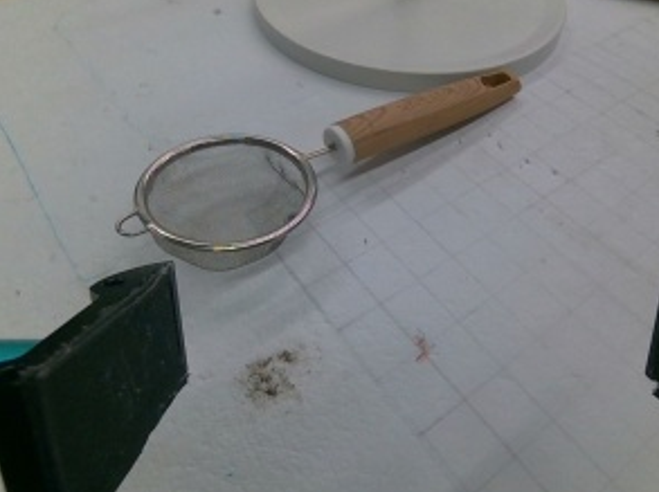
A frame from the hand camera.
To avoid crossing, the arm entering from the image's right edge should take which object, the handle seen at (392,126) or the strainer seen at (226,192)?

the handle

Suppose wrapping paper unrolled sideways across the frame reached the strainer first and the handle second. Which edge, left or right, did it start at?

left

